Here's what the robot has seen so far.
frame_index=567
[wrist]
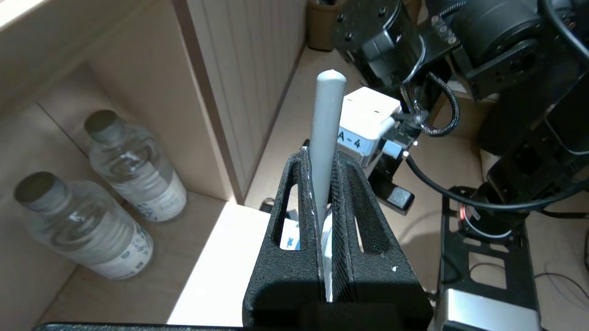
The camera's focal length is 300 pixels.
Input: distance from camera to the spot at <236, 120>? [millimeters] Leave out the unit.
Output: 990
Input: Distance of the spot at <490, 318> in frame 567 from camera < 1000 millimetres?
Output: Yes.
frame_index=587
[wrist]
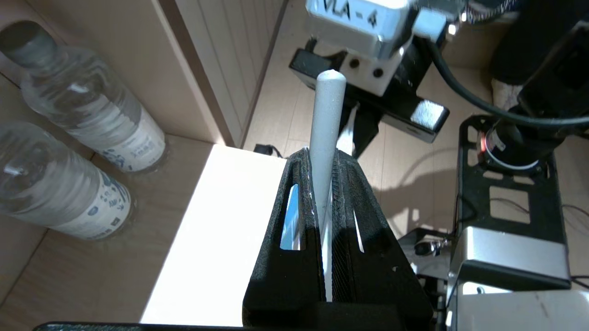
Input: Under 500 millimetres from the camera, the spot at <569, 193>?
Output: No.
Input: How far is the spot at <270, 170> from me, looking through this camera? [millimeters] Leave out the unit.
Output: 371
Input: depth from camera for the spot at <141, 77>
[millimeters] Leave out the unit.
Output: 294
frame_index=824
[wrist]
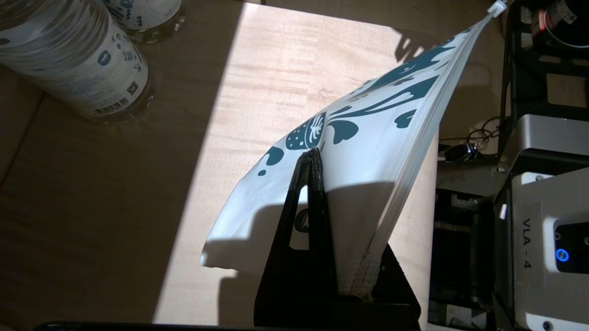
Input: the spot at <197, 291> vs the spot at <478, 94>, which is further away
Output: spot at <478, 94>
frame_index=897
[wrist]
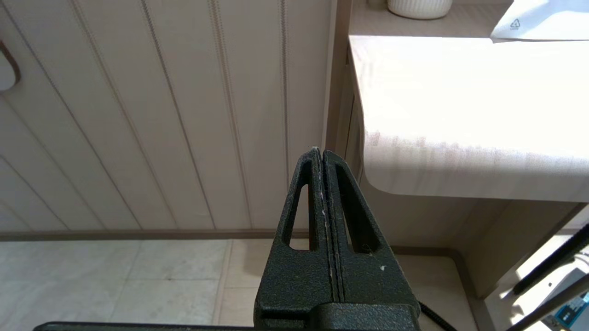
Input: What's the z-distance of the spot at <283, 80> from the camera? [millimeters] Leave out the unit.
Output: 642
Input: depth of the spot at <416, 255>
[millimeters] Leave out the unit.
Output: 1056
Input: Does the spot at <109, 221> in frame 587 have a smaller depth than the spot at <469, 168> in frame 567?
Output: Yes.
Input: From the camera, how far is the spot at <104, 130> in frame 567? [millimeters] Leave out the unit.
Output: 294
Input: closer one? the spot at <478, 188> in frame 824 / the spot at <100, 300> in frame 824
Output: spot at <100, 300> in frame 824
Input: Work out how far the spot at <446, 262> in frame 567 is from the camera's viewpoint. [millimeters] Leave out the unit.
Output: 542
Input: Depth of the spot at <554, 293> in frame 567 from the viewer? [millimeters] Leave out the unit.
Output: 1086
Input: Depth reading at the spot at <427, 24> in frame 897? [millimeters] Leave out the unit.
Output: 414
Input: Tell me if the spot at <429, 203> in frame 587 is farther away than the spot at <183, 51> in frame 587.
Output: Yes.
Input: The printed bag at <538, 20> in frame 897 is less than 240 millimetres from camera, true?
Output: No.
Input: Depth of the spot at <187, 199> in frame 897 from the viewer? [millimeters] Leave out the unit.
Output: 960
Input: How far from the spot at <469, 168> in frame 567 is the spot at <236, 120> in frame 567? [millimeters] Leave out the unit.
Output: 1154
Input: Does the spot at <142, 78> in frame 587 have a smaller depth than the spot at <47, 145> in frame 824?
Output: No.
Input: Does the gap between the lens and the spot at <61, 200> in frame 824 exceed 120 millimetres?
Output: Yes.
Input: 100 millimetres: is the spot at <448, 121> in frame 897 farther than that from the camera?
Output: Yes.
